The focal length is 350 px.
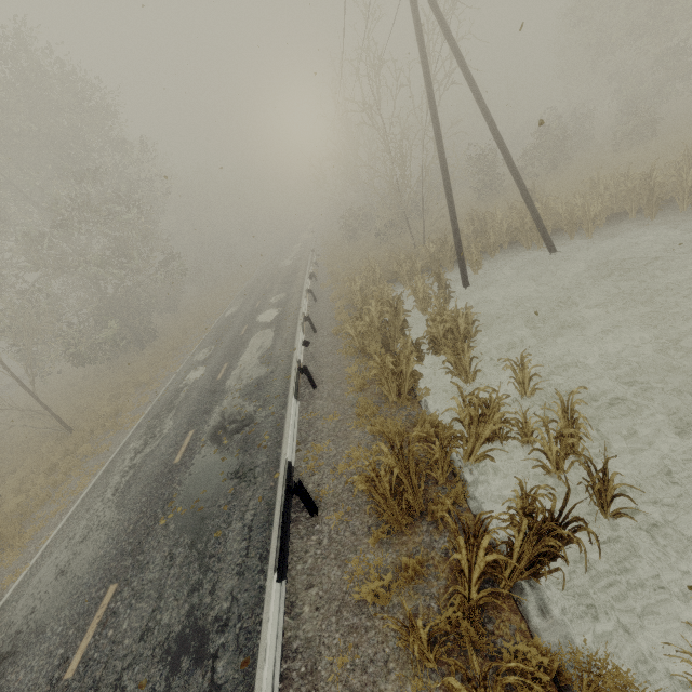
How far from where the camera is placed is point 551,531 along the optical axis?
15.5ft

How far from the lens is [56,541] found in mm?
9477

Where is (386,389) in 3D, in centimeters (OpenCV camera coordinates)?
(108, 117, 923)

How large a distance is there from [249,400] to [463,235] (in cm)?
1326

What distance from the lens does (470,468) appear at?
7.22 m

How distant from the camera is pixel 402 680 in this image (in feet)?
14.4

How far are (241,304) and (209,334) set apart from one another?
195 inches

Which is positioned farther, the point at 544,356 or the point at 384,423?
the point at 544,356

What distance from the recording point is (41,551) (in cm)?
935

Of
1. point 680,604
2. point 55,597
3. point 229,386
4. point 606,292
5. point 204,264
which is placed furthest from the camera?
point 204,264

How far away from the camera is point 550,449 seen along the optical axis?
19.6ft

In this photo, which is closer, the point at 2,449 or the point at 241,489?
the point at 241,489

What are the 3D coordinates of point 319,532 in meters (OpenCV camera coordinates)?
(-0.52, 3.63, 6.73)

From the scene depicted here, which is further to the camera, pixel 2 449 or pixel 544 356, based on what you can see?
pixel 2 449

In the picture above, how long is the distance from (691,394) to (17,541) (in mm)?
17719

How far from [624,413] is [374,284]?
474 inches

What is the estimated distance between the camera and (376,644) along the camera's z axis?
4.81 meters

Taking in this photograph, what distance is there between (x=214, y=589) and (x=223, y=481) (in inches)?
111

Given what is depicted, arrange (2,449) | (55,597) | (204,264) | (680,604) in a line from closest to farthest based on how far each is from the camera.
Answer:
1. (680,604)
2. (55,597)
3. (2,449)
4. (204,264)

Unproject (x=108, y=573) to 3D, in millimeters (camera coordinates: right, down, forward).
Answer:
(-5166, 4954, 7531)

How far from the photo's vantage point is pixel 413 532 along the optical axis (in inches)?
237

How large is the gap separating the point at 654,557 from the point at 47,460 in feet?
64.3

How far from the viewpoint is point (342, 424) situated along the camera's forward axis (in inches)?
371
